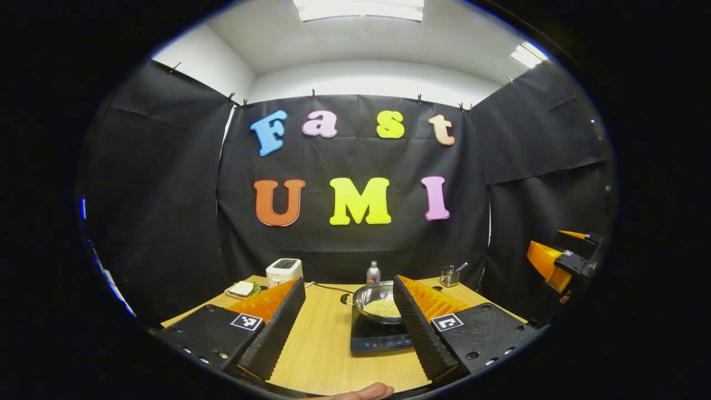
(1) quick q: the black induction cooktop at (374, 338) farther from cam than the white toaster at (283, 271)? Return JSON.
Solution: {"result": false}
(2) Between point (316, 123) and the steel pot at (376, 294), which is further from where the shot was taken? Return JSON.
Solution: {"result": "point (316, 123)"}
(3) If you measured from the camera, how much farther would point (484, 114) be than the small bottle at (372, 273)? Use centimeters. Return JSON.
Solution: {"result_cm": 27}
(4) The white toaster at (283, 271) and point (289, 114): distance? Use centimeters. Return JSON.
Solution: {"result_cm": 112}
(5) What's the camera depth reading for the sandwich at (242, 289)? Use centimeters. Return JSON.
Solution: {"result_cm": 57}
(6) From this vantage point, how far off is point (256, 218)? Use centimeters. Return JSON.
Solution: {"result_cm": 93}
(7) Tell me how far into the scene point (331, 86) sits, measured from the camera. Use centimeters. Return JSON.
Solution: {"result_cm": 111}
